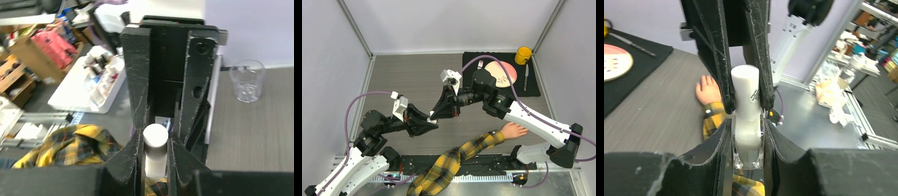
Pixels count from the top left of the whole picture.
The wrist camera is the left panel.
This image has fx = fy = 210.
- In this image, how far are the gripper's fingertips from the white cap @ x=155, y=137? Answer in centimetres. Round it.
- The white cap @ x=155, y=137 is 2 cm away.
